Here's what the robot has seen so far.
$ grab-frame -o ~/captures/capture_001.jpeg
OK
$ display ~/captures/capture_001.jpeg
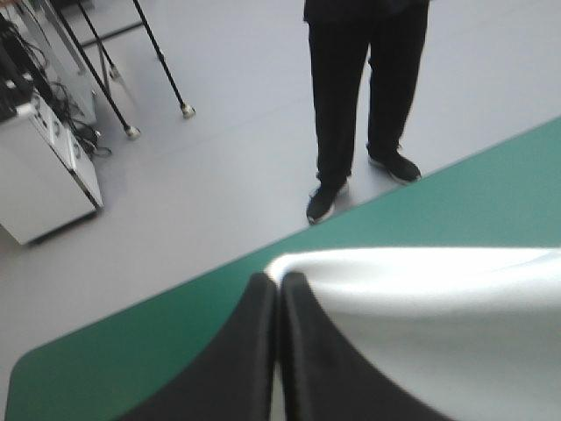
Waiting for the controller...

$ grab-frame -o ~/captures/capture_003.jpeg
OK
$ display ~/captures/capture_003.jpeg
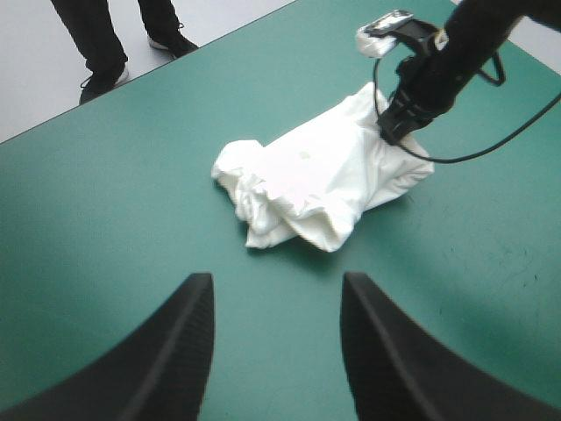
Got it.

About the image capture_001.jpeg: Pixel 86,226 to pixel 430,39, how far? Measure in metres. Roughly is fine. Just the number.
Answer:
2.2
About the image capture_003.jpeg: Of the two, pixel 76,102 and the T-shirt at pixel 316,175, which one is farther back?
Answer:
pixel 76,102
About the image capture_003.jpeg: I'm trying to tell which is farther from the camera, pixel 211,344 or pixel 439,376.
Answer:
pixel 211,344
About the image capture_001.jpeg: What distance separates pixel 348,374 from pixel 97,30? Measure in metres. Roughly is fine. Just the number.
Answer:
4.0
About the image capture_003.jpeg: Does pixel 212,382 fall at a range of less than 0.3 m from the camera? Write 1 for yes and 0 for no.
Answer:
0
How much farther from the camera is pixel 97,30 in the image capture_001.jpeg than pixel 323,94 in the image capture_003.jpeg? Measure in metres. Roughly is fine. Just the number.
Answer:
2.9
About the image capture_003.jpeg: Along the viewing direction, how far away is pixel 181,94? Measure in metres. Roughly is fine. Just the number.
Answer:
0.6
